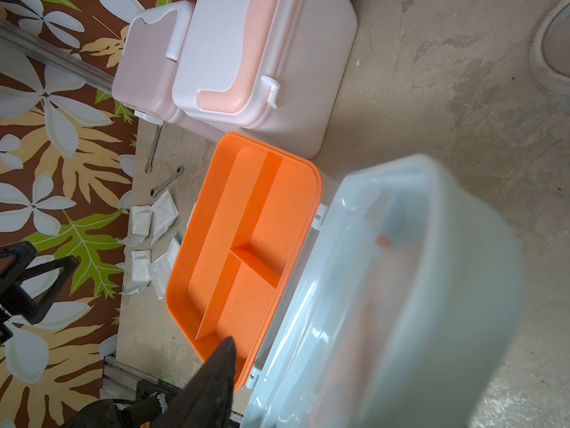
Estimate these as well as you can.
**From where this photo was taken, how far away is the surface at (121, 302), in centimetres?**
Approximately 68.6 centimetres.

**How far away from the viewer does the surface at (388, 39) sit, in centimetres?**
Roughly 31.4 centimetres from the viewpoint.

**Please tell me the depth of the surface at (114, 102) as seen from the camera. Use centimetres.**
It's roughly 80.0 centimetres from the lens.

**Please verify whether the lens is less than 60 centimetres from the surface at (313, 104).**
Yes

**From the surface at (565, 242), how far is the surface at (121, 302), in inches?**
About 34.1 inches, straight-line.

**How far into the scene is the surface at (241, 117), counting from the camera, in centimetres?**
25.3 centimetres or so.

